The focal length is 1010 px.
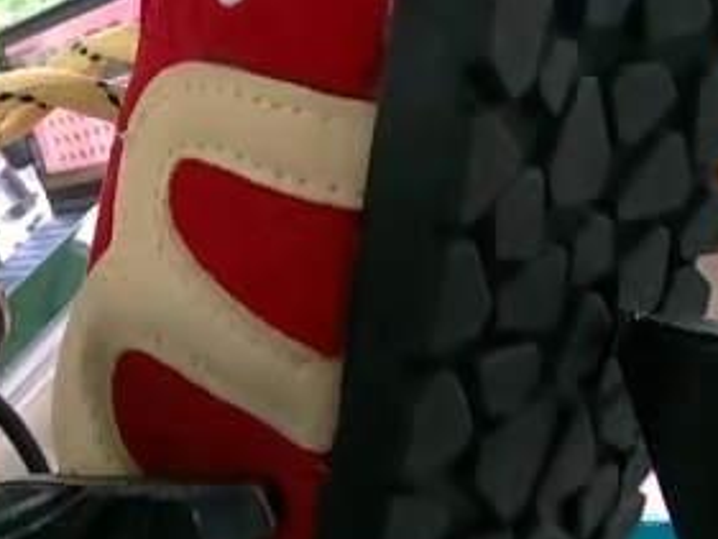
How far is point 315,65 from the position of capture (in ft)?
0.33

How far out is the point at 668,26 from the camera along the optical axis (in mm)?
112

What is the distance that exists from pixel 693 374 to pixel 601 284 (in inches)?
0.93

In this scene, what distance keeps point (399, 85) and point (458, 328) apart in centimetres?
2.4

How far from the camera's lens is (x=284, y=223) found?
10.5 centimetres

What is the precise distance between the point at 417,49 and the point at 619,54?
25mm

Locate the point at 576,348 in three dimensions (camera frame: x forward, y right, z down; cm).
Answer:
(11.4, 2.3, 0.9)

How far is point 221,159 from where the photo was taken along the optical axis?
0.359ft

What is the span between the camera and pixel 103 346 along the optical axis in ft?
0.41

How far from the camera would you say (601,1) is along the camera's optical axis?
0.341 feet

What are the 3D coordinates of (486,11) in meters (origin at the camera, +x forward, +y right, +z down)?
(0.093, 0.011, -0.023)

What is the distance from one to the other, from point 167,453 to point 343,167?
0.142 feet

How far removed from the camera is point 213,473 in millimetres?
115

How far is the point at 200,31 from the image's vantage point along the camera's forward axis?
0.11m

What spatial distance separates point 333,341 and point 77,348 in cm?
4.1

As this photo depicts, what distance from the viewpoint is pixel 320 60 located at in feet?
0.33

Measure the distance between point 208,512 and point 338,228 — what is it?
0.03 metres

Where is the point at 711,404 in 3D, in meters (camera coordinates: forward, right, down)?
(0.092, 0.030, 0.012)
